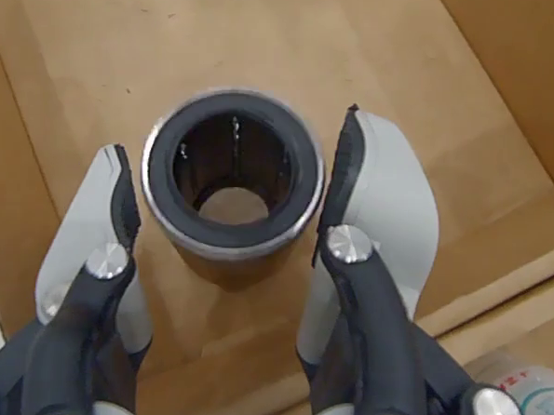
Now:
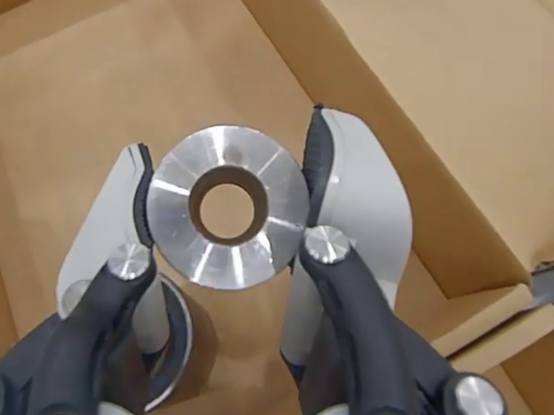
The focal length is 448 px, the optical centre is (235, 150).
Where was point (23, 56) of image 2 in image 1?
out of view
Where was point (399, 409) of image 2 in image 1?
on the gripper
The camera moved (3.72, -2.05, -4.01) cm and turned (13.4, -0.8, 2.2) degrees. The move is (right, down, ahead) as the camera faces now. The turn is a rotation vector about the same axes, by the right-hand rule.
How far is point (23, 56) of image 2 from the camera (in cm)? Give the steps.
Match in image 1: out of view, so can't triangulate
Depth by eye ~ 30.1 cm
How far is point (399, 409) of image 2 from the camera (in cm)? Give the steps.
Match in image 1: it moves with the camera, so can't triangulate
Depth by eye ~ 6.2 cm
